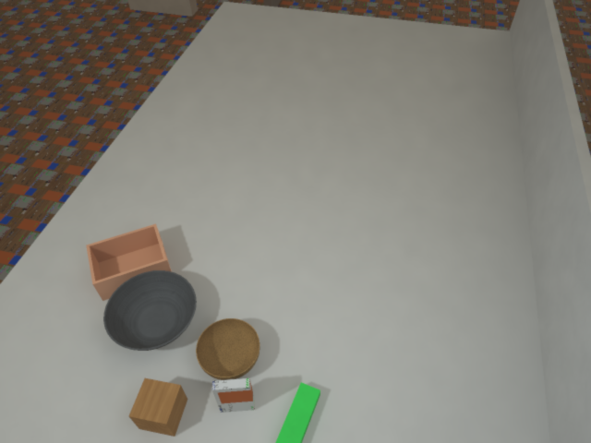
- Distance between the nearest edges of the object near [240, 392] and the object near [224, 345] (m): 0.026
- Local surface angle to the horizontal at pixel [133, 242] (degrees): 90
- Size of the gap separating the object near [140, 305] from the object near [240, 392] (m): 0.118
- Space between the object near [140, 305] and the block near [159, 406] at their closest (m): 0.051
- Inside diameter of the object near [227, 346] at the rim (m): 0.101
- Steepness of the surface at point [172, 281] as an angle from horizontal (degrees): 61
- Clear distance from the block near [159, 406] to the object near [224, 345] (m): 0.042
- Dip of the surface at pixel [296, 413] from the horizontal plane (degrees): 0
